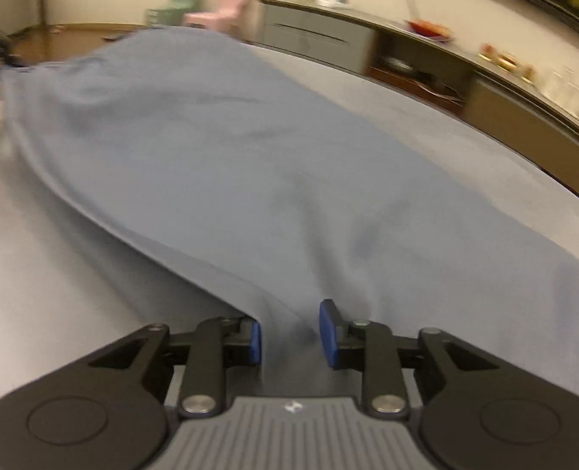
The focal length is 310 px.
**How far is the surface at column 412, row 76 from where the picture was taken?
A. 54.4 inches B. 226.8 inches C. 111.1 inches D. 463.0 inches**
A.

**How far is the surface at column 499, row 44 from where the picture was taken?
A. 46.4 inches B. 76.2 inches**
A.

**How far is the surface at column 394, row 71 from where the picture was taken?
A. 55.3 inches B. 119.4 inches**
A.

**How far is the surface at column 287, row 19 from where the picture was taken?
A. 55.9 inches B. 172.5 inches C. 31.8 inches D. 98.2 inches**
A.

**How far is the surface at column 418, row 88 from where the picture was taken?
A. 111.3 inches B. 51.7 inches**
B.

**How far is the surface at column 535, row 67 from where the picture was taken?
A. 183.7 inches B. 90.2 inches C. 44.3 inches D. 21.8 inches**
C.

